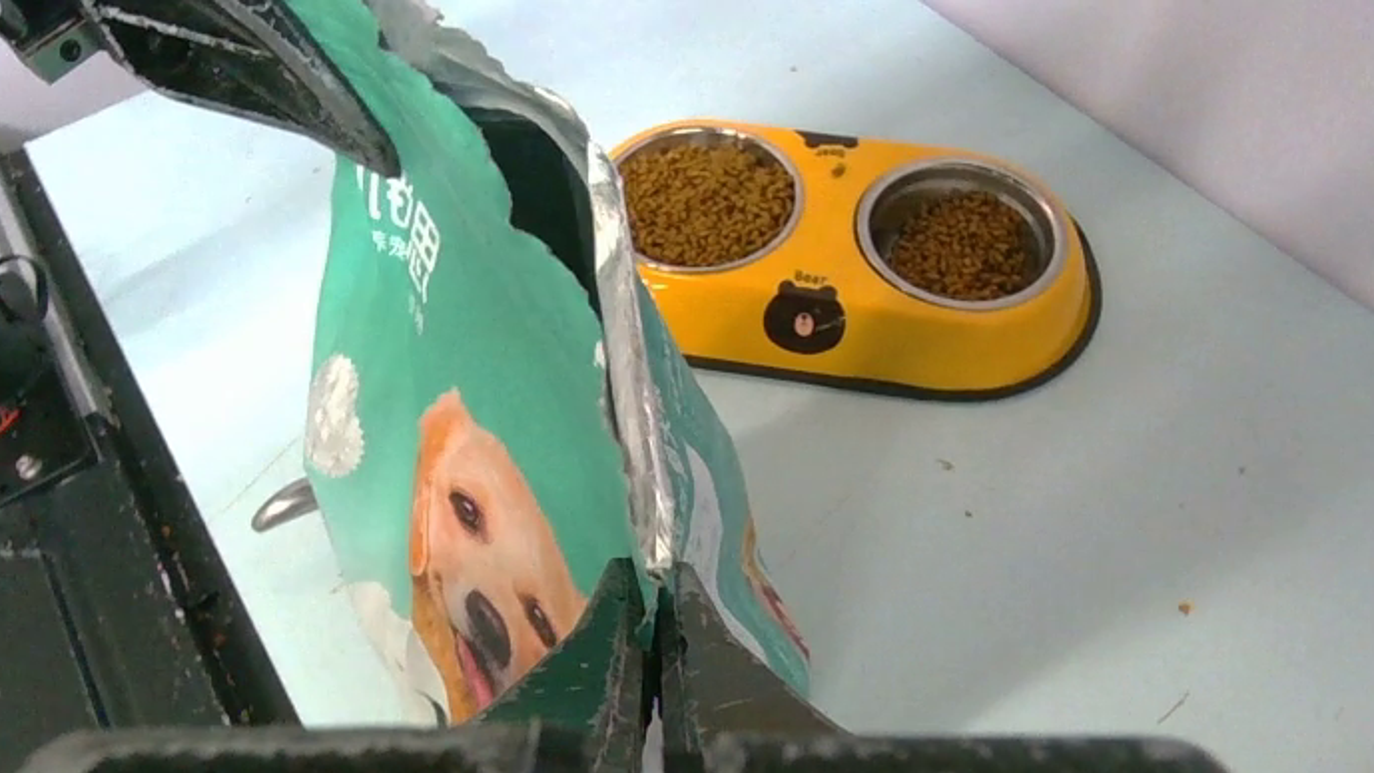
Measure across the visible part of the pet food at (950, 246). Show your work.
Physical size ≈ 9.2 cm
Edges: (894, 246), (1033, 246)
Apparent size = 1033 − 894 = 139 px
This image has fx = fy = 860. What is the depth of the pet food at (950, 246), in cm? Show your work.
Depth = focal length × physical size ÷ apparent size = 860 × 9.2 ÷ 139 = 56.9 cm
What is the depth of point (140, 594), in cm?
50.9
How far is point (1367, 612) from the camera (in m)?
0.469
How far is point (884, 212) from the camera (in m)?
0.584
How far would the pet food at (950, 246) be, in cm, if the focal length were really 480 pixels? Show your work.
Depth = focal length × physical size ÷ apparent size = 480 × 9.2 ÷ 139 = 31.8 cm
